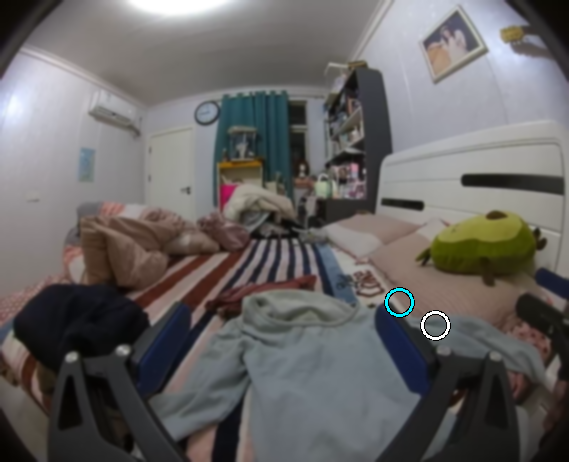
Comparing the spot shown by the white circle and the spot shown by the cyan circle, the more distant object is the spot shown by the cyan circle.
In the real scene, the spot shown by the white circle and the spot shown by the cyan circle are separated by 0.2 m, point to point.
